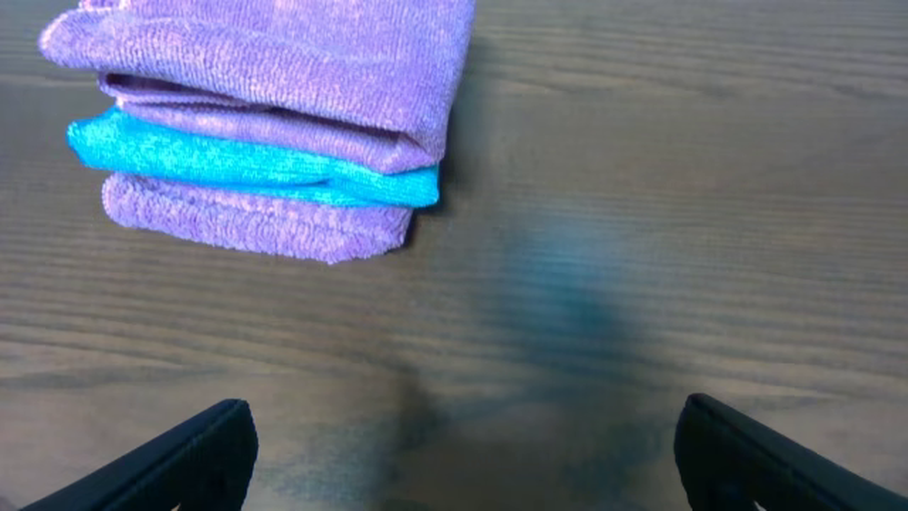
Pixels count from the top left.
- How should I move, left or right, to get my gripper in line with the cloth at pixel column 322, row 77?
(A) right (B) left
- B
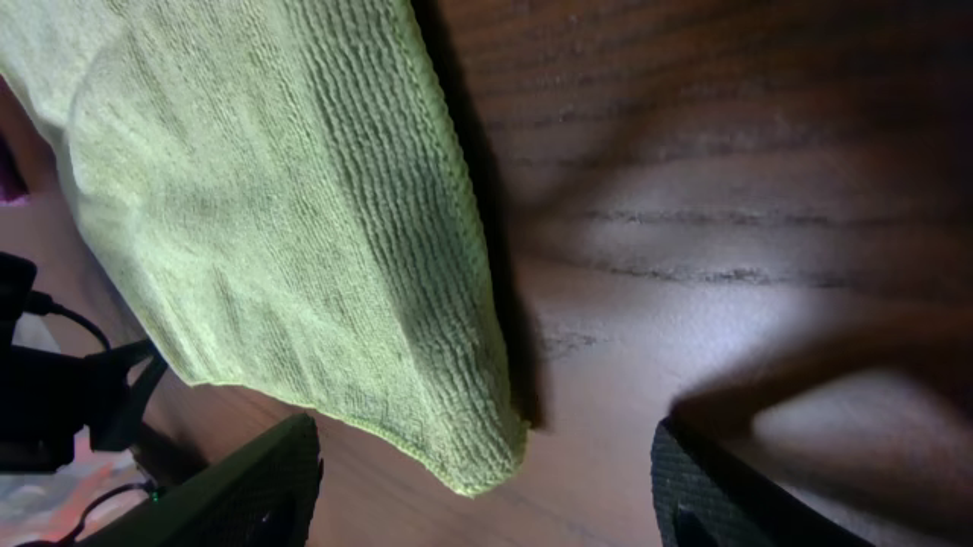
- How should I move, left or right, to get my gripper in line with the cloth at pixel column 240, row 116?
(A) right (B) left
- B
